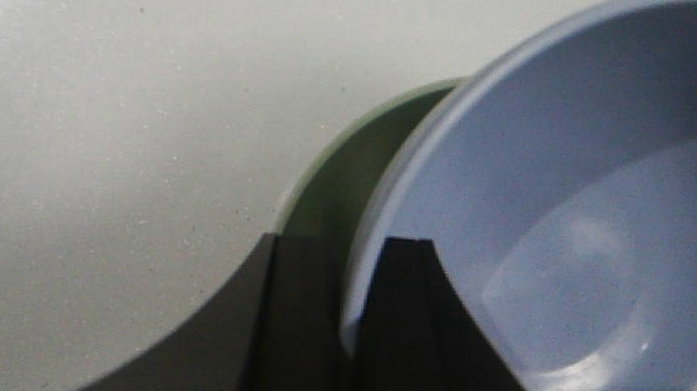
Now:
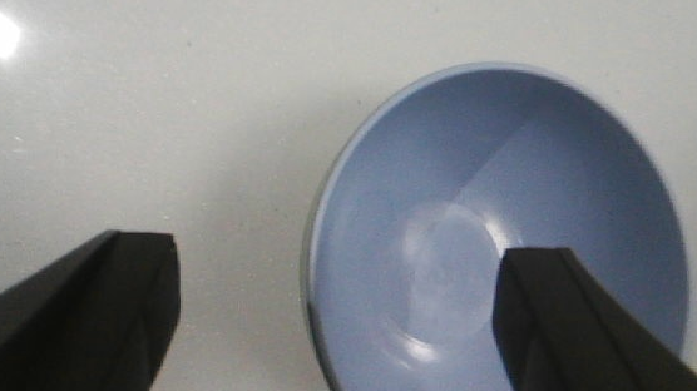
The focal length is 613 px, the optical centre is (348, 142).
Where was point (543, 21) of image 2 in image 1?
[551, 8]
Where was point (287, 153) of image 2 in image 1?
[250, 146]
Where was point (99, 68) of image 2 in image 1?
[24, 33]
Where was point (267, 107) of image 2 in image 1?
[228, 90]
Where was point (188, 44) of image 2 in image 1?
[135, 10]
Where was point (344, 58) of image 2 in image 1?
[321, 37]
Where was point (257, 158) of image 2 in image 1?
[213, 151]
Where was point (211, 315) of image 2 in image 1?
[149, 335]
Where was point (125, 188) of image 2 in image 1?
[51, 180]
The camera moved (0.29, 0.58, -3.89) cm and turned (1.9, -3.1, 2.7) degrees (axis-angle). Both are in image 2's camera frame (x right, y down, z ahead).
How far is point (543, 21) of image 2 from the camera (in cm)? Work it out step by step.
Match in image 1: (551, 8)
Lens distortion: small
Without the rotation = (551, 8) rotated by (-1.9, 3.1, -2.7) degrees = (581, 16)
Disparity in x = 581 - 543 = 38 px
Pixels from centre = 581 - 348 = 233 px
Depth = (focal length * move right - pixels from centre * move ahead) / disparity = (613 * 0.29 - 233 * (-3.89)) / 38 = (177.77 - (-906.37)) / 38 = 1084.14 / 38 = 28.5 cm
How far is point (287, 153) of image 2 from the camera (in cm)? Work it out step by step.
Match in image 1: (250, 146)
Lens distortion: small
Without the rotation = (250, 146) rotated by (-1.9, 3.1, -2.7) degrees = (284, 170)
Disparity in y = 170 - 153 = 17 px
Pixels from centre = 170 - 142 = 28 px
Depth = (focal length * move down - pixels from centre * move ahead) / disparity = (613 * 0.58 - 28 * (-3.89)) / 17 = (355.54 - (-108.92)) / 17 = 464.46 / 17 = 27.3 cm
